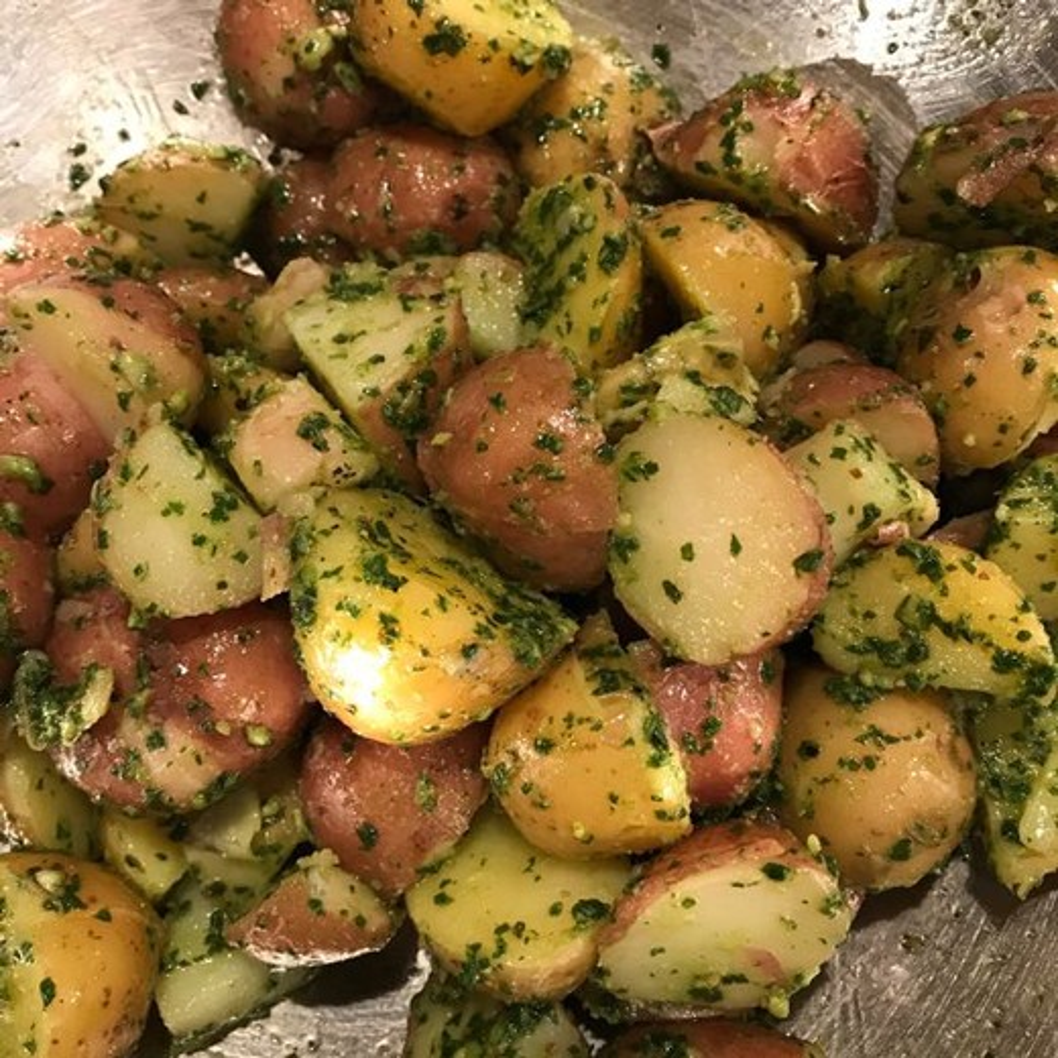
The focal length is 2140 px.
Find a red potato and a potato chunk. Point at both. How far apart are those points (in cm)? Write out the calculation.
Red potato: at (178, 700), depth ≈ 36.9 cm
Potato chunk: at (715, 540), depth ≈ 35.7 cm
Gap across the image ≈ 9.6 cm
Depth gap = 36.9 - 35.7 = 1.2 cm
Total distance = √(gap across the image² + depth gap²) = √(9.6² + 1.2²) = 9.7 cm
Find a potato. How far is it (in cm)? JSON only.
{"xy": [409, 621], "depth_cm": 34.8}
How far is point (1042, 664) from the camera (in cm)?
36.3
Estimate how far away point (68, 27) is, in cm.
44.5
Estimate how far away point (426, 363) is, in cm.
37.4
